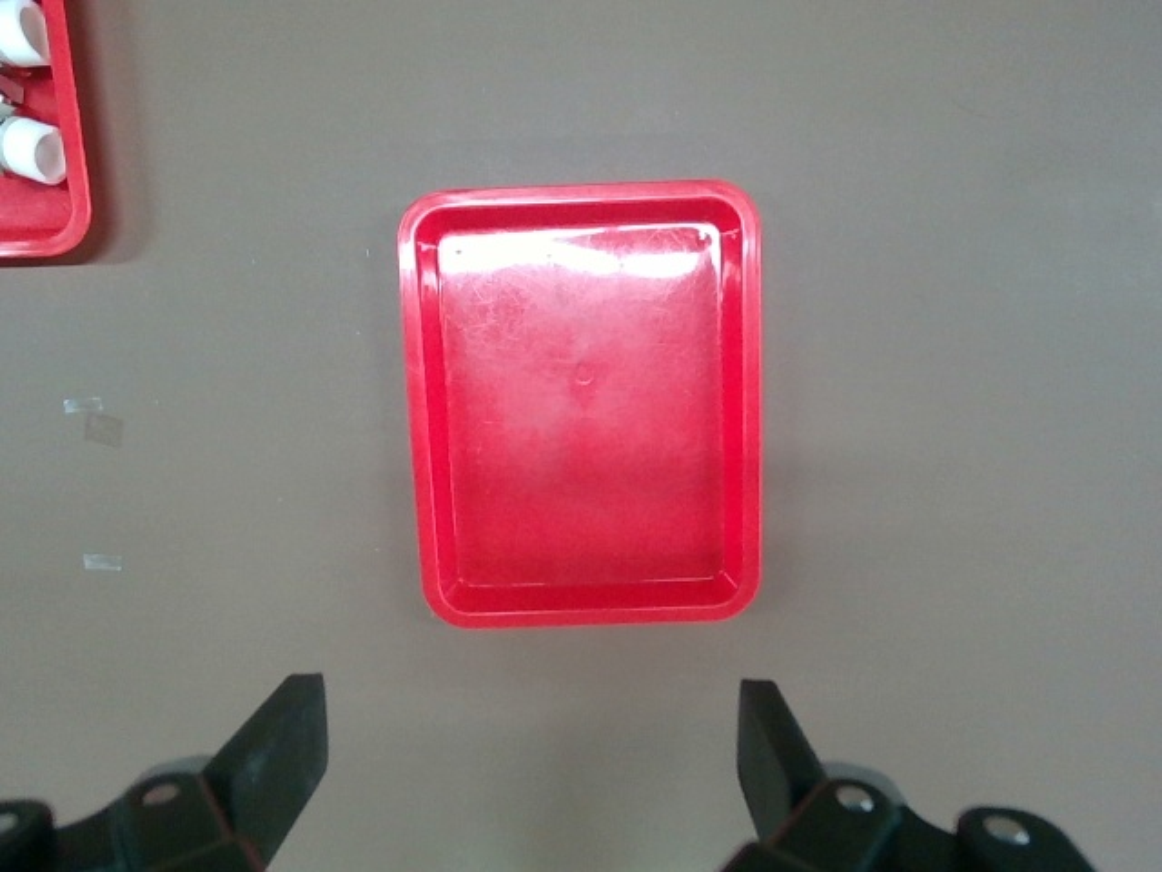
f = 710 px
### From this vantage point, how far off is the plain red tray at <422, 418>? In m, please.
0.532 m

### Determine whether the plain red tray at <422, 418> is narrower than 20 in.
yes

